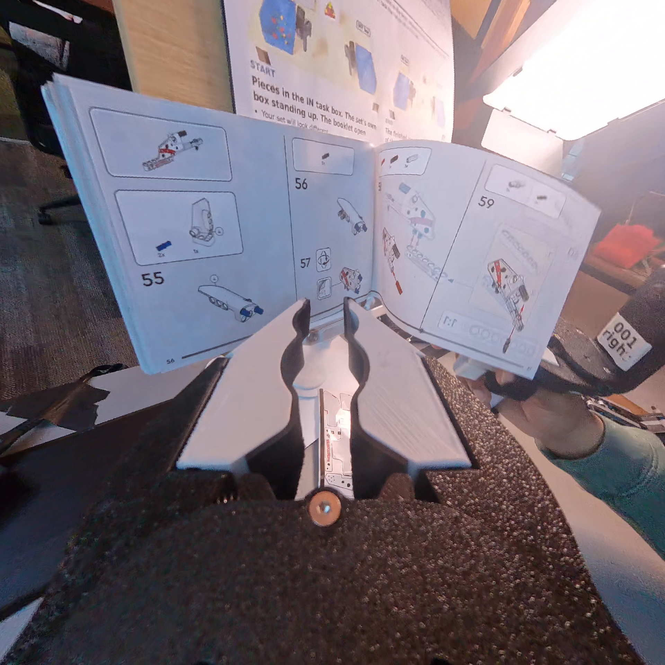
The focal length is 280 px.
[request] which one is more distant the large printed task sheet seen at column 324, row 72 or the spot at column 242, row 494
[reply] The large printed task sheet seen at column 324, row 72
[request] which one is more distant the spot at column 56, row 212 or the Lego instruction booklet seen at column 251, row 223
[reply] The spot at column 56, row 212
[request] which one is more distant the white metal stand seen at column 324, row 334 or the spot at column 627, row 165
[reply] The spot at column 627, row 165
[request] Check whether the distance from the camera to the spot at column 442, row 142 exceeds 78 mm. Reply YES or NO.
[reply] YES
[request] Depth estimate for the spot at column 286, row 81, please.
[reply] Approx. 16.6 cm
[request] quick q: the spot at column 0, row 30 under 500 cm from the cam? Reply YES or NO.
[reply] YES
